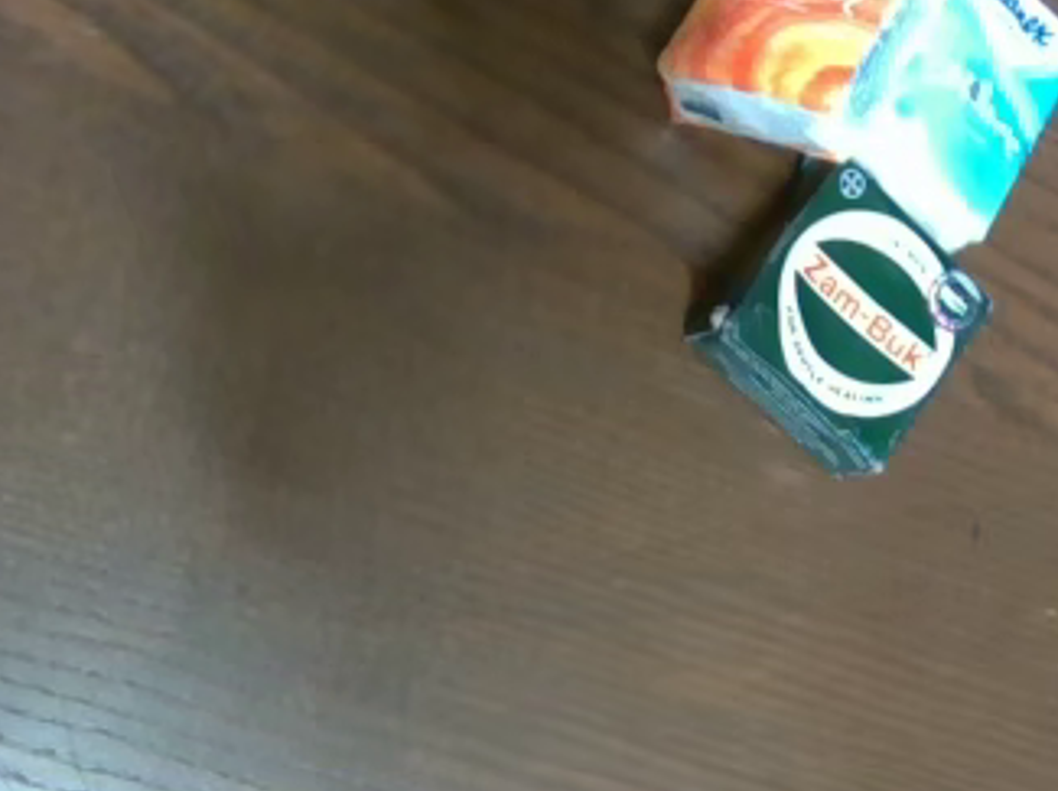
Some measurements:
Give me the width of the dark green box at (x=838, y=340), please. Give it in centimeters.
6.1 cm.
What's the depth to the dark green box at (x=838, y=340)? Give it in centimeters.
28.5 cm.
